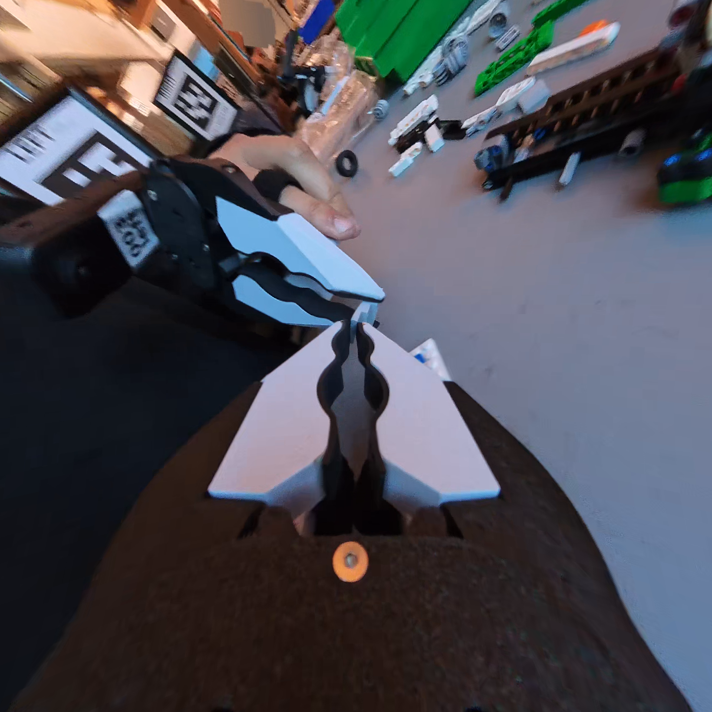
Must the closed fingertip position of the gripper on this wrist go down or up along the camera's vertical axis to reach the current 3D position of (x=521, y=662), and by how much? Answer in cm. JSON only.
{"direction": "down", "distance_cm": 5.6}

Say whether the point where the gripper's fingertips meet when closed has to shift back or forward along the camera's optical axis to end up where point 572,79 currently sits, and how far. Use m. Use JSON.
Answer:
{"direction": "forward", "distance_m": 0.038}

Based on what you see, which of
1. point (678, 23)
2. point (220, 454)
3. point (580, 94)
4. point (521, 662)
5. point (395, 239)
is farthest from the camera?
point (395, 239)

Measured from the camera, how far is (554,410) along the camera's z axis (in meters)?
0.118

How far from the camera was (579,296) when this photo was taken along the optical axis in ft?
0.427

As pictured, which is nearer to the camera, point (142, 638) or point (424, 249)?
point (142, 638)

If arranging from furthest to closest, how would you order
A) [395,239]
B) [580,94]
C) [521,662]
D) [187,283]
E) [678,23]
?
[187,283]
[395,239]
[580,94]
[678,23]
[521,662]

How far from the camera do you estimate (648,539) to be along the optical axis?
0.087 meters

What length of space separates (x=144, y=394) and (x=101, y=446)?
0.146 ft

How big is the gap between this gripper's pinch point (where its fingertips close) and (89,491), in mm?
192

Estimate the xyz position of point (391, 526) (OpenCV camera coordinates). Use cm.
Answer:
(1.7, 8.3, 14.6)

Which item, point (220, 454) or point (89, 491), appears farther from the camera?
point (89, 491)

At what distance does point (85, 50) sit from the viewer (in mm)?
3380

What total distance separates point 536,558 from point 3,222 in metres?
0.439

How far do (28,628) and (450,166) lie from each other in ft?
1.260

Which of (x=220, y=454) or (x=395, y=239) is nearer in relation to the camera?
(x=220, y=454)

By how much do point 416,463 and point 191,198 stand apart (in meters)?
0.179

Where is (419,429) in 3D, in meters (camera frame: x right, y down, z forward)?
(0.017, 0.019, 0.078)

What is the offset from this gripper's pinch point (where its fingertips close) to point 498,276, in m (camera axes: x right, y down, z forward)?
(0.080, -0.029, 0.013)

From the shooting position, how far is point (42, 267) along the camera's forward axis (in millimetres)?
134

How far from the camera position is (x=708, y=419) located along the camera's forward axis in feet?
0.291

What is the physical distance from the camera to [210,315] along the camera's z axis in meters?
0.319

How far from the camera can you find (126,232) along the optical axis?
0.176 meters

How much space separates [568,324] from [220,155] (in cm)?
21.9

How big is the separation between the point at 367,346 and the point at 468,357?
0.065 metres

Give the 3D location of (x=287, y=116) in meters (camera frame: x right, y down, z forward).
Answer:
(-0.570, -1.984, 2.476)

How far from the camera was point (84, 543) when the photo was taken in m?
0.170
